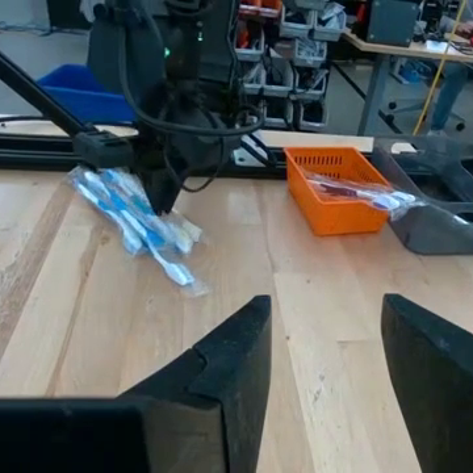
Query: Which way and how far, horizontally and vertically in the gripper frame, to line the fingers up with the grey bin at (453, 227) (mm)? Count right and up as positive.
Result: (192, -111)
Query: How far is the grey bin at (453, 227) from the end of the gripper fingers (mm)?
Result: 444
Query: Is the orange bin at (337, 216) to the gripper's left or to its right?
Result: right
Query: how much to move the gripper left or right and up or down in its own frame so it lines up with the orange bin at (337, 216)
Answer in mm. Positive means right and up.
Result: (52, -99)
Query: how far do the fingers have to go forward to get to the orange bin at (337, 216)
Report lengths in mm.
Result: 391
